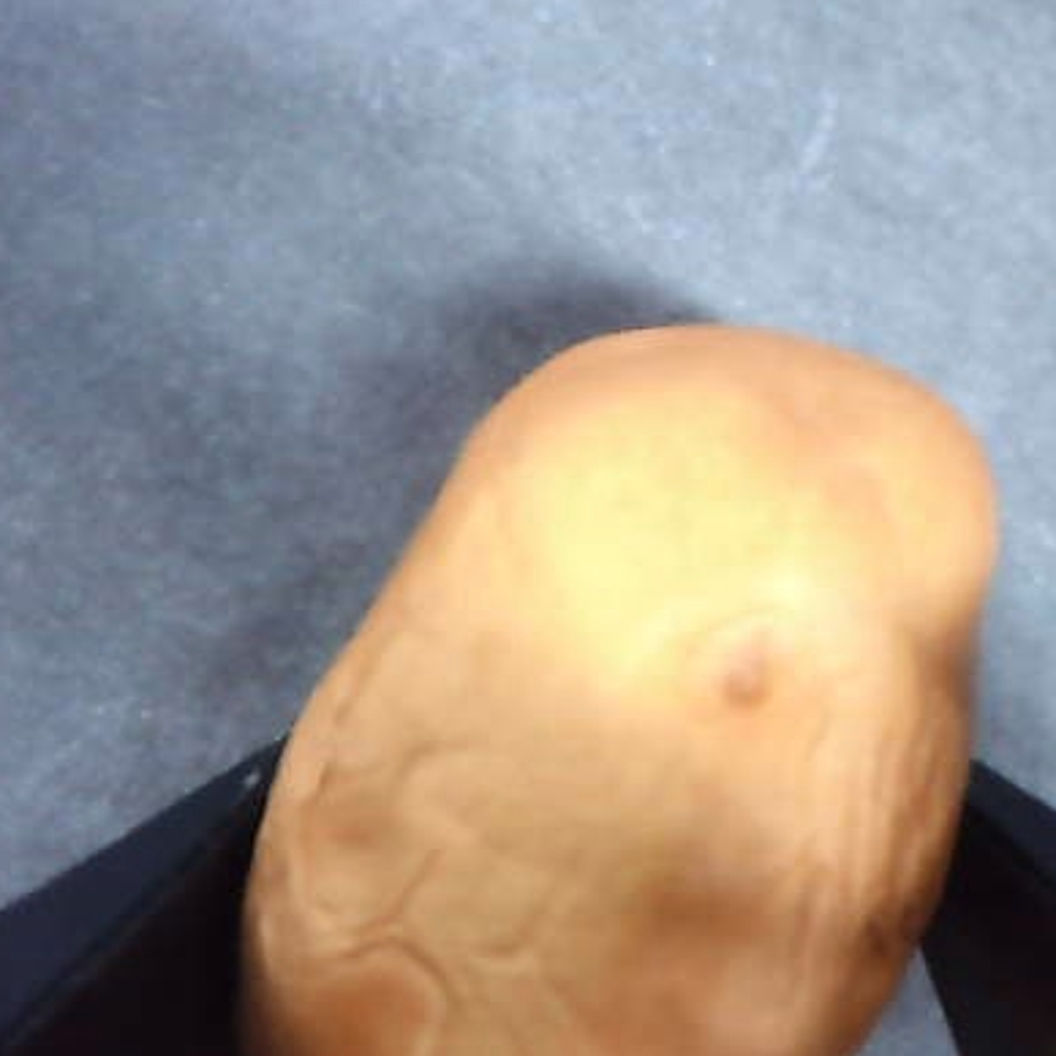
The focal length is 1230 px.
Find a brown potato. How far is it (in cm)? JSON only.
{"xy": [630, 768], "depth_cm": 8.9}
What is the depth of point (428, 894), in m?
0.090
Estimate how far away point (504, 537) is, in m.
0.096
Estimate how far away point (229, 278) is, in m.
0.157
